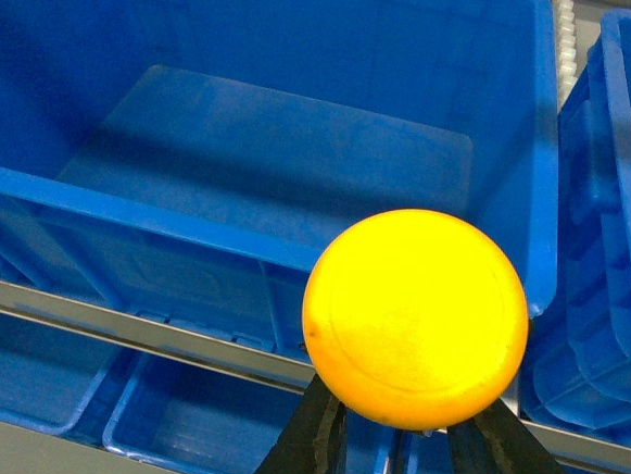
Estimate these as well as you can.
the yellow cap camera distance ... 7 centimetres.
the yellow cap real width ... 4 centimetres.
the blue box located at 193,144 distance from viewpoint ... 46 centimetres.
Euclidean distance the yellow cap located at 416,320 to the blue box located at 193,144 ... 46 centimetres.
